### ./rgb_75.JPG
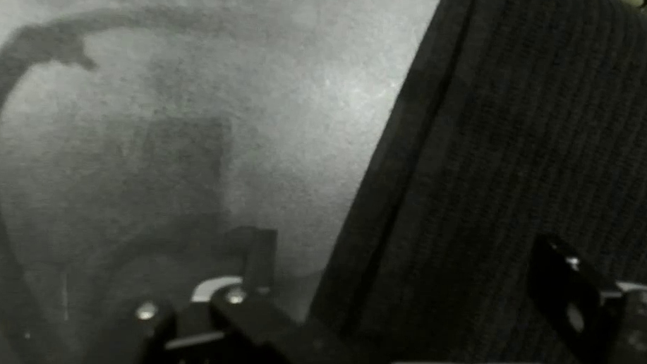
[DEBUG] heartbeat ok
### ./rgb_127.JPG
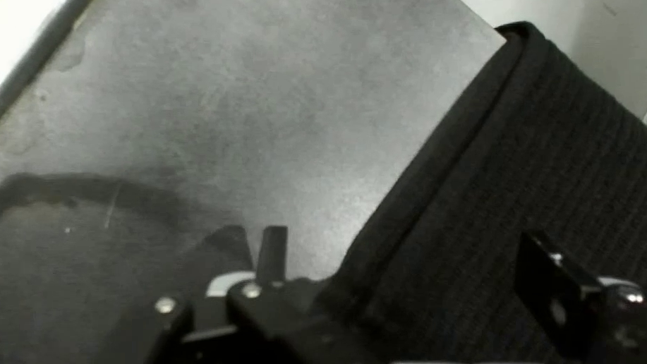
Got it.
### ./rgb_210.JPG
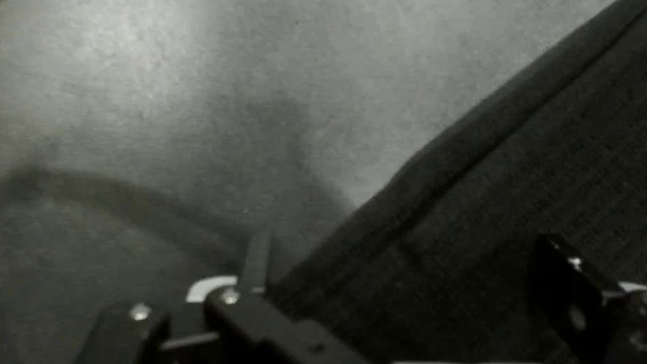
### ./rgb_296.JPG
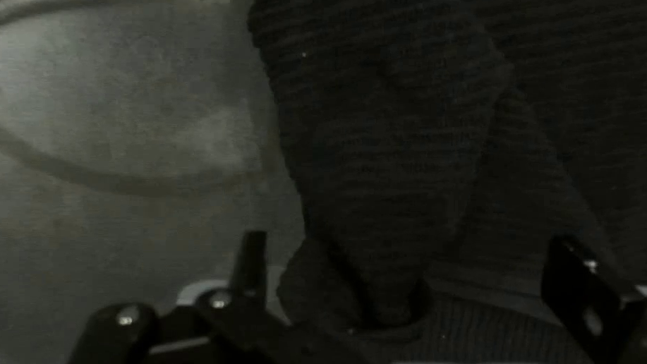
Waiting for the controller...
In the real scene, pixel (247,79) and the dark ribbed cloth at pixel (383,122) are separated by 6.9 centimeters, point to point.
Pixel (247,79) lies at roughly 23.8 centimeters from the camera.
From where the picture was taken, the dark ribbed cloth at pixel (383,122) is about 21.0 centimeters away.
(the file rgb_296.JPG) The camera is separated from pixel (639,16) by 25.8 centimeters.
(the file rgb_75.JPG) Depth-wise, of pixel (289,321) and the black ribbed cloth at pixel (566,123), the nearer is pixel (289,321).
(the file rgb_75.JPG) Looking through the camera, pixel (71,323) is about 15.8 centimeters away.
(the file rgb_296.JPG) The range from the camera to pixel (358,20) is 19.3 centimeters.
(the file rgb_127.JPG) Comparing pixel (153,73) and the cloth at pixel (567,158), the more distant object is the cloth at pixel (567,158).
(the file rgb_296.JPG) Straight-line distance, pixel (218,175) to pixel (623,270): 24.8 centimeters.
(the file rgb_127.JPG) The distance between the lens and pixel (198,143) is 18.5 centimeters.
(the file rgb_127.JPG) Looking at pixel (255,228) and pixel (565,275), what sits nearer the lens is pixel (565,275).
